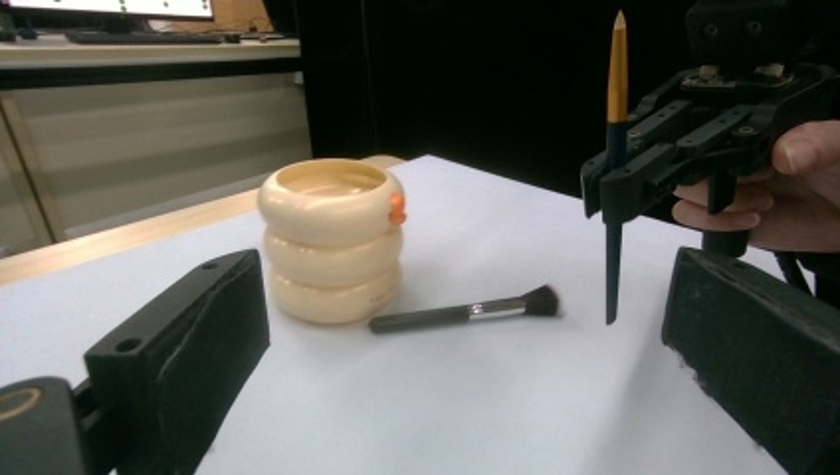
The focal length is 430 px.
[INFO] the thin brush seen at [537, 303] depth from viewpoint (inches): 13.1
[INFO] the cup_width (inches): 3.8
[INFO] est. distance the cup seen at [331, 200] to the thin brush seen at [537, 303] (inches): 6.9
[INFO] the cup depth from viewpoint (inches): 10.7
